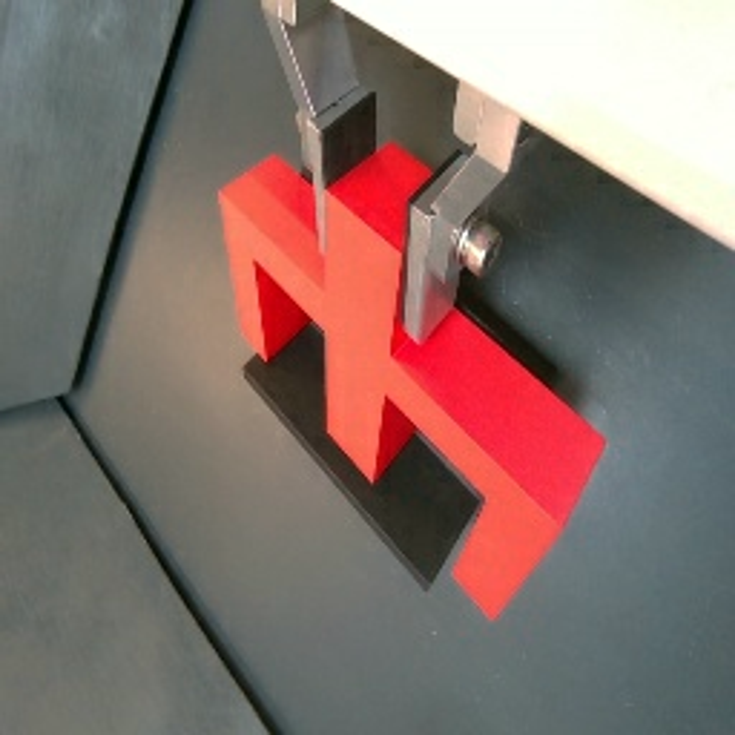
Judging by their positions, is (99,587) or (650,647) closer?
(650,647)

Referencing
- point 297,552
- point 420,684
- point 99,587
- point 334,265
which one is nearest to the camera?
point 334,265

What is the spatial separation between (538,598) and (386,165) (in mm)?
163

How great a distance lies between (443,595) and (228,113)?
23.9 cm

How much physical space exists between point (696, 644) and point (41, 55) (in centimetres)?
40.3

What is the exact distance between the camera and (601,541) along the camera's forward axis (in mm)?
194

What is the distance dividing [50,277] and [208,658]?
0.222 m

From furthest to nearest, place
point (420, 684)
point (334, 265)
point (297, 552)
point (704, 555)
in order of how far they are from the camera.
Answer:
point (297, 552)
point (420, 684)
point (704, 555)
point (334, 265)

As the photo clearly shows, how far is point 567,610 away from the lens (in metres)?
0.202

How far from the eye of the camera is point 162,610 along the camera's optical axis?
0.299m

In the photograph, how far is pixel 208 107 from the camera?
0.274 metres

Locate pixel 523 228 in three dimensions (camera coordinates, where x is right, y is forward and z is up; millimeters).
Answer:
(74, 200, 47)

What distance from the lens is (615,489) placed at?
19.0 centimetres

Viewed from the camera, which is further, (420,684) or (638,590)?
(420,684)

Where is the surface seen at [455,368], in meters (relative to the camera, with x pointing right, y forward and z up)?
(0.031, 0.146, 0.000)

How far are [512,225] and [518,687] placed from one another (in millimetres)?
164

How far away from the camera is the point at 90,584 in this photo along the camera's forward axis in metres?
0.302

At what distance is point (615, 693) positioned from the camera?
7.68 inches

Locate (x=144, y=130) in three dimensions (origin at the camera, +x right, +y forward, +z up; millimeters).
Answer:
(-145, 301, 120)

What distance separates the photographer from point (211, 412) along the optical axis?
0.952 feet

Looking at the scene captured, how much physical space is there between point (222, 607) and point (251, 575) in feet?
0.109

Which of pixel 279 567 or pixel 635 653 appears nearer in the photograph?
pixel 635 653

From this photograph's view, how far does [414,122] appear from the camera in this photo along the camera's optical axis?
0.716 ft
